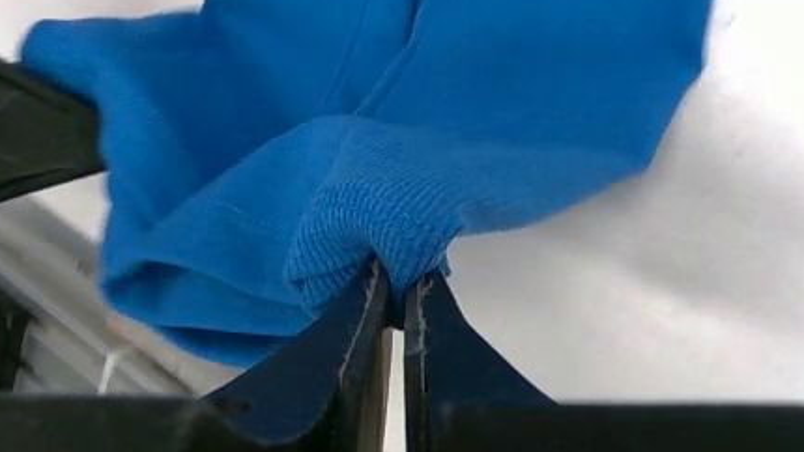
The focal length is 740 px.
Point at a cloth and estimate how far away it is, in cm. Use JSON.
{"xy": [442, 42], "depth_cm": 24.3}
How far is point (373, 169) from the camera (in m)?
0.15
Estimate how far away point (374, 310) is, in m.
0.11
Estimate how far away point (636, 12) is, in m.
0.22
